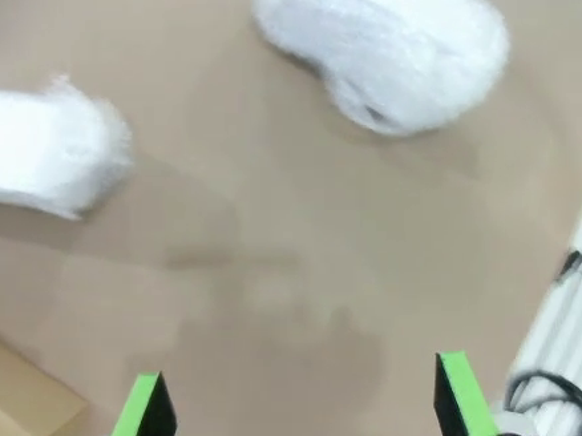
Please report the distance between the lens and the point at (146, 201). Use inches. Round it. 12
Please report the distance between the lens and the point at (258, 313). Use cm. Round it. 30
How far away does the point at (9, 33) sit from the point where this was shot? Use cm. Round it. 31
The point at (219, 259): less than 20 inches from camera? yes
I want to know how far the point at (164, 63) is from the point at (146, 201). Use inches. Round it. 4
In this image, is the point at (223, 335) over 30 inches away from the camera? no
